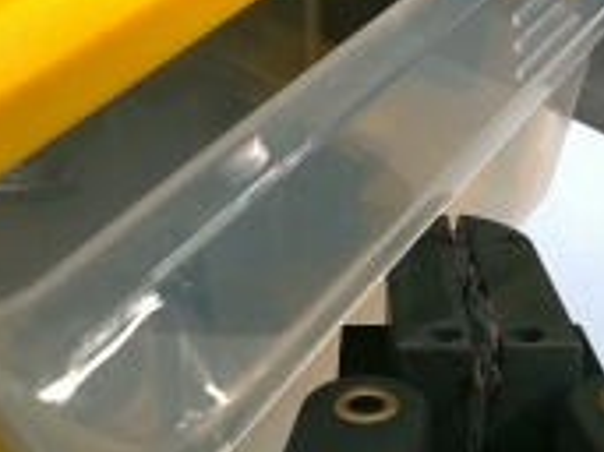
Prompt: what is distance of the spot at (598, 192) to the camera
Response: 44.6 centimetres

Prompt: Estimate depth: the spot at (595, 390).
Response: 7.3 centimetres

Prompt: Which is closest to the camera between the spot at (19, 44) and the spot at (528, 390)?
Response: the spot at (19, 44)

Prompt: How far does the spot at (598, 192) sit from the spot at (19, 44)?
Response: 43.9 centimetres

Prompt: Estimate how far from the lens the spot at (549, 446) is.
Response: 7.7 centimetres

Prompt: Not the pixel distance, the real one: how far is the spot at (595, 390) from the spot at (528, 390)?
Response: 0.8 centimetres

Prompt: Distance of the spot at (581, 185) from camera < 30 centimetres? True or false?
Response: false

